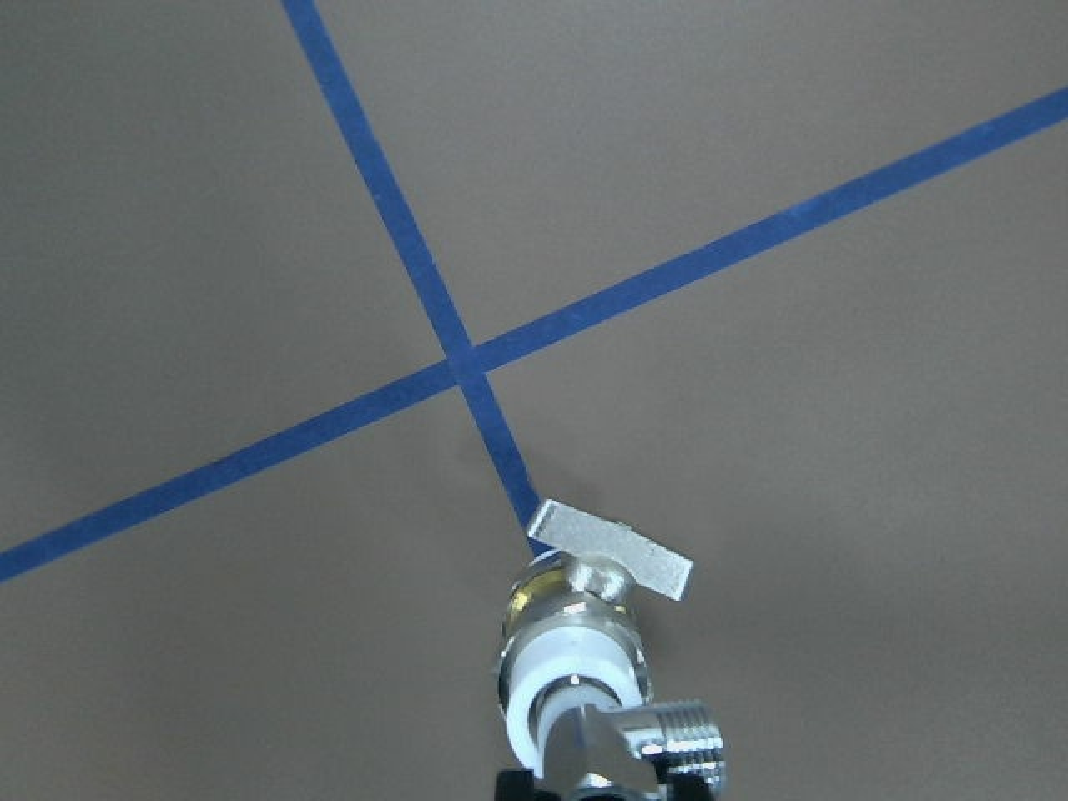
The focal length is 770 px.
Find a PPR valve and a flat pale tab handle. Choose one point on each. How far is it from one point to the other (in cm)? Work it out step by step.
PPR valve: at (578, 641), depth: about 19.4 cm
Flat pale tab handle: at (609, 554), depth: about 21.8 cm
Offset across the image: about 2.0 cm
Depth offset = 21.8 - 19.4 = 2.4 cm
Straight-line distance = sqrt(offset across the image^2 + depth offset^2) = sqrt(2.0^2 + 2.4^2) = 3.1 cm
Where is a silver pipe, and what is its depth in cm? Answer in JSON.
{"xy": [644, 746], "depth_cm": 15.3}
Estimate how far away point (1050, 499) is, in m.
0.27
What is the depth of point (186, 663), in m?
0.28
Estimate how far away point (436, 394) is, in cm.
26.8
